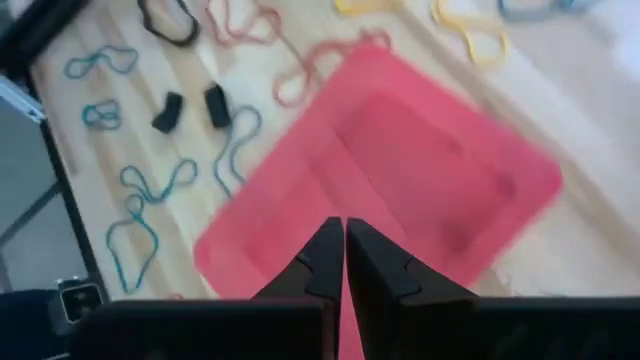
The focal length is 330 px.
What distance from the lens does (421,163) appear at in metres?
0.309

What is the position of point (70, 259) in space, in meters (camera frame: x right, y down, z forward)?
(-0.342, 0.109, 0.443)

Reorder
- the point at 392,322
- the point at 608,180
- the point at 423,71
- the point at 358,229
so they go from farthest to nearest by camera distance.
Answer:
the point at 423,71, the point at 608,180, the point at 358,229, the point at 392,322

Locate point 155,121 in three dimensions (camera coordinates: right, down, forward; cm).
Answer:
(-21.8, -7.8, 43.2)

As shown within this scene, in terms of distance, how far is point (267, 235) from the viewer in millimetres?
353

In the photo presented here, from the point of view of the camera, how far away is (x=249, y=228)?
36.2 centimetres

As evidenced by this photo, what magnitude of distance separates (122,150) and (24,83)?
0.926 feet

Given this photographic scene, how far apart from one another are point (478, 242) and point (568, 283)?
0.234ft

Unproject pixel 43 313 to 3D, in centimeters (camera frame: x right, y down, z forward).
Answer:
(-32.1, 15.5, 37.6)

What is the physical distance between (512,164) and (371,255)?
0.261 m

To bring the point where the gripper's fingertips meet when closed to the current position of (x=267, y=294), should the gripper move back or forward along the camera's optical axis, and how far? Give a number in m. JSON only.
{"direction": "back", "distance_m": 0.048}

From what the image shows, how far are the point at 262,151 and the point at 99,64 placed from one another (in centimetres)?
33.4

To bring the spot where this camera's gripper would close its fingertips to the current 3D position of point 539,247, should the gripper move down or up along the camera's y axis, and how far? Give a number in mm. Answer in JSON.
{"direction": "down", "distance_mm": 37}

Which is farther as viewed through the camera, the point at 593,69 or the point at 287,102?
the point at 287,102

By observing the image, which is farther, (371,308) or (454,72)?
(454,72)

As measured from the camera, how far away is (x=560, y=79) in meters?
0.281

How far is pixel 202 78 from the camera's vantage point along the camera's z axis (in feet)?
1.377

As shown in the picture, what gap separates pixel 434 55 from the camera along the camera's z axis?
0.323 m

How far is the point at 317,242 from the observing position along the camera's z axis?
85 millimetres

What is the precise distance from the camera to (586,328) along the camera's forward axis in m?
0.036

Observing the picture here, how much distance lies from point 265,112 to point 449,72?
0.201 metres

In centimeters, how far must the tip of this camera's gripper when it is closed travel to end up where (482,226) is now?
22.0

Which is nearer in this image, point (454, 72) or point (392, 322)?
point (392, 322)

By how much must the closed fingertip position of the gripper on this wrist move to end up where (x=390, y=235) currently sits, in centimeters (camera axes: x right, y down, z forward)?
(5.7, 3.4, 20.0)

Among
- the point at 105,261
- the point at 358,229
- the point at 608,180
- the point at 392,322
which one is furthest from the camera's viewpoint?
the point at 105,261

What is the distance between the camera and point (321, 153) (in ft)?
1.138

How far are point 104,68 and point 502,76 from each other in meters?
0.537
